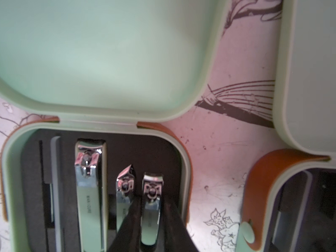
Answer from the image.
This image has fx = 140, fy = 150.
Depth to the small clipper at (151, 187), please. (Unit: mm) Roughly is fine. Answer in a sentence.
Answer: Looking through the camera, the small clipper at (151, 187) is about 87 millimetres away.
How far does the camera sit from the surface at (245, 217) (mm)? Roughly is fine. Answer in a sentence.
Answer: The depth of the surface at (245, 217) is 112 millimetres.
Estimate depth: the surface at (272, 51). (Unit: mm) Roughly is fine. Answer in a sentence.
Answer: The surface at (272, 51) has a depth from the camera of 99 millimetres.
Is the surface at (314, 43) less than 50 millimetres away from where the picture was taken?
Answer: nope
Checking: how far is the surface at (279, 211) from my camera right now (mm)? Roughly is fine. Answer in a sentence.
Answer: From the lens, the surface at (279, 211) is about 104 millimetres away.
